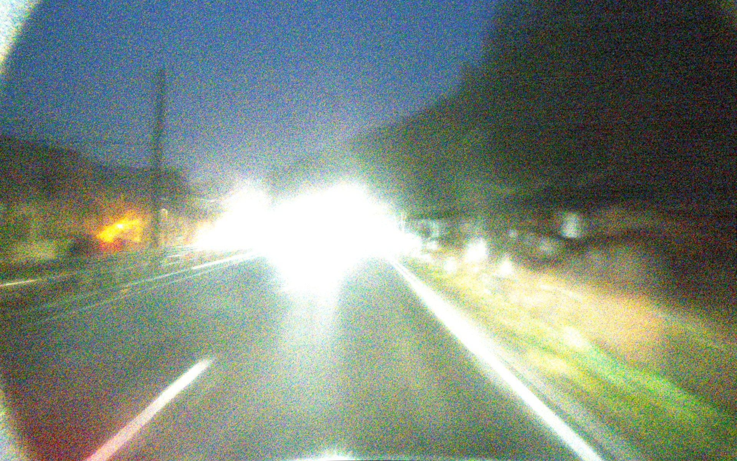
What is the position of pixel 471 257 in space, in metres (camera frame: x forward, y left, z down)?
(16.08, -2.52, 0.75)

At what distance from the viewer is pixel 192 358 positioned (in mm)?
7012

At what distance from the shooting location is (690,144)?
14.0 metres

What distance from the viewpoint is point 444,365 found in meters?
7.10

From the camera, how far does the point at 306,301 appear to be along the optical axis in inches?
510

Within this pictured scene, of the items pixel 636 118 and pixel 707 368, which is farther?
pixel 636 118

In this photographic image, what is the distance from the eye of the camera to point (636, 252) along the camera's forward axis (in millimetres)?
6737

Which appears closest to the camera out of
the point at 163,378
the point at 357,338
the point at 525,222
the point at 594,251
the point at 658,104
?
the point at 163,378

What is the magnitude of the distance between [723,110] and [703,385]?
34.5 ft

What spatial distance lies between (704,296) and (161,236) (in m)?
30.7

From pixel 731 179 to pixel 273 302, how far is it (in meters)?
8.65

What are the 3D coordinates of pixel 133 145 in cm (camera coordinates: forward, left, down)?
(3243, 1260, -408)

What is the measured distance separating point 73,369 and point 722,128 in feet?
44.7

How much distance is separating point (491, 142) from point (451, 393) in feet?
94.6

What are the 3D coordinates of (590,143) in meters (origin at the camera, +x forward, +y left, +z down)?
(20.46, -7.14, -2.61)

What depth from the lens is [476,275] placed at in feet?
48.4

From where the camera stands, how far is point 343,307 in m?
12.2

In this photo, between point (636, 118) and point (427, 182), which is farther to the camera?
point (427, 182)

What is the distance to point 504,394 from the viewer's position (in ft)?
19.9

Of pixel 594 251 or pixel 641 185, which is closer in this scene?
pixel 594 251

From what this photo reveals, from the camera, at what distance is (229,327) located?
31.2 feet

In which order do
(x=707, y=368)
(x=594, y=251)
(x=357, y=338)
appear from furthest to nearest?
(x=357, y=338)
(x=594, y=251)
(x=707, y=368)

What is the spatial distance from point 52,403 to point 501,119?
104ft
